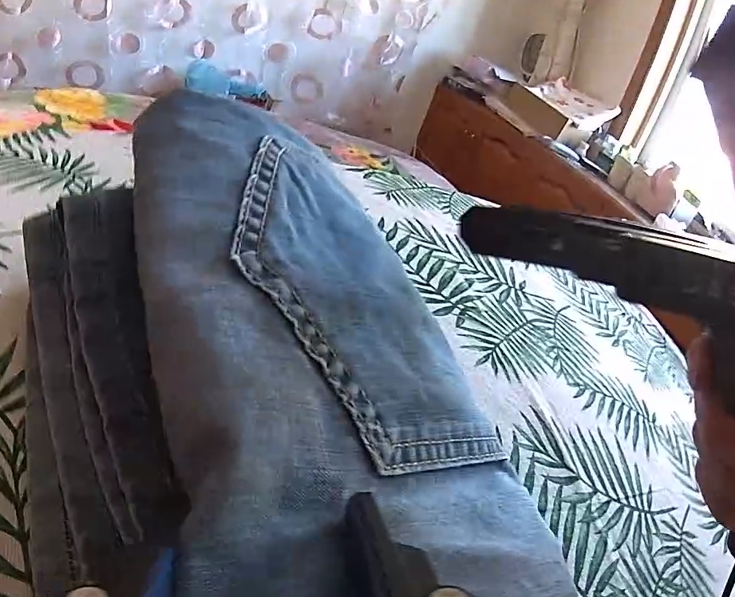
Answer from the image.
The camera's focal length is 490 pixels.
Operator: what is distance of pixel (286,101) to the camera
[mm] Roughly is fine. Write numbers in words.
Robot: One thousand nine hundred sixty-one millimetres.
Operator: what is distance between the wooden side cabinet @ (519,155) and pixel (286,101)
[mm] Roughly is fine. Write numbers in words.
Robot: Nine hundred sixty-one millimetres.
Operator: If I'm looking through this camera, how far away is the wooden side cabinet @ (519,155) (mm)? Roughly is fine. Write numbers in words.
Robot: One thousand seven hundred seventy-eight millimetres.
